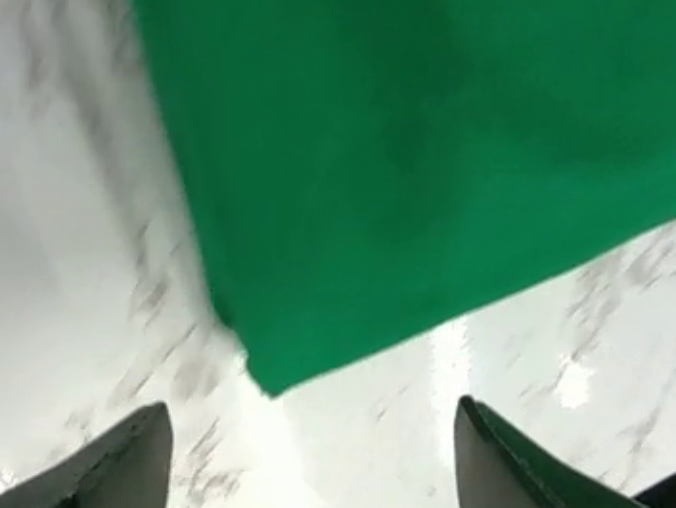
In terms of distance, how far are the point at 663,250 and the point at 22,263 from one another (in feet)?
0.69

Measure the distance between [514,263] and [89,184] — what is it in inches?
4.11

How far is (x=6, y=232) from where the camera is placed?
156 millimetres

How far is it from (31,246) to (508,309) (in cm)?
14.7

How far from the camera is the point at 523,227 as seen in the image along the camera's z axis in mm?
185

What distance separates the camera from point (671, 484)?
0.36 meters

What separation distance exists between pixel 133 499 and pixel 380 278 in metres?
0.08

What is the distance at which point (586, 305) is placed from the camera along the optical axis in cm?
26.0

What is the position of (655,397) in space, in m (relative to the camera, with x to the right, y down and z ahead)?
(0.133, 0.060, 0.313)

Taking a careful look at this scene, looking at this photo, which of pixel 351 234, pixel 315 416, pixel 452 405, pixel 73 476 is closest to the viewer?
pixel 73 476

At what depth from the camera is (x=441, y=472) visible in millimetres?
267

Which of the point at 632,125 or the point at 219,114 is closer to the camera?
the point at 219,114

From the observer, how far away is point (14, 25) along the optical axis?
0.14 m

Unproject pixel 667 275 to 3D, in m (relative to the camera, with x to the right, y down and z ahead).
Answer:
(0.119, 0.008, 0.275)

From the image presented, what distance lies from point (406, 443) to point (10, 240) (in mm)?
147

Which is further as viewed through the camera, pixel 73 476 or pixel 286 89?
pixel 286 89

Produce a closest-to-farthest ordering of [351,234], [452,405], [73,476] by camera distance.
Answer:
[73,476]
[351,234]
[452,405]

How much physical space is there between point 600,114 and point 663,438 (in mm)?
213

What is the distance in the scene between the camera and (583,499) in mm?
91

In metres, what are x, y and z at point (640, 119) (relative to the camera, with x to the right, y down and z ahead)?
(0.071, -0.031, 0.180)

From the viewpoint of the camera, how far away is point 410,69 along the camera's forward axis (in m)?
0.16

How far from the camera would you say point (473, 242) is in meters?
0.18

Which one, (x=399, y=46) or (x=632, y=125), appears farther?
(x=632, y=125)
